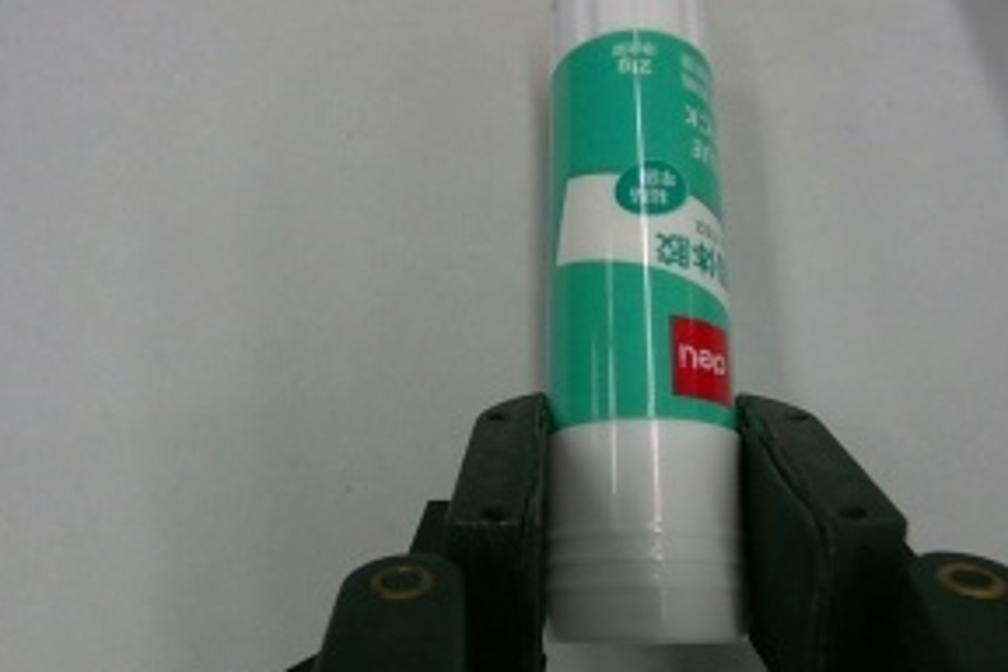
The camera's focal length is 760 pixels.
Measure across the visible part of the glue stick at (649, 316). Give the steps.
Physical size ≈ 2.0 cm
Edges: (551, 316), (726, 316)
Apparent size = 726 - 551 = 175 px
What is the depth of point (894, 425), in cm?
11.7
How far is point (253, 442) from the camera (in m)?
0.117
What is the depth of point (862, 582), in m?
0.068
